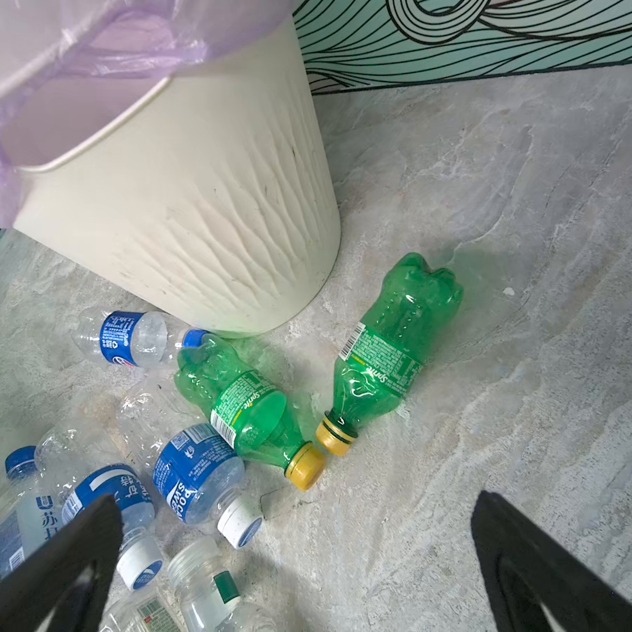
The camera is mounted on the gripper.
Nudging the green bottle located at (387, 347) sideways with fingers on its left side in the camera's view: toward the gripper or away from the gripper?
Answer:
away from the gripper
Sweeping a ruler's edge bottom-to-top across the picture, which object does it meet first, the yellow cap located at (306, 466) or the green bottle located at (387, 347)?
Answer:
the yellow cap
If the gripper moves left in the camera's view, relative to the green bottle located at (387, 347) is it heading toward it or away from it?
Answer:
away from it
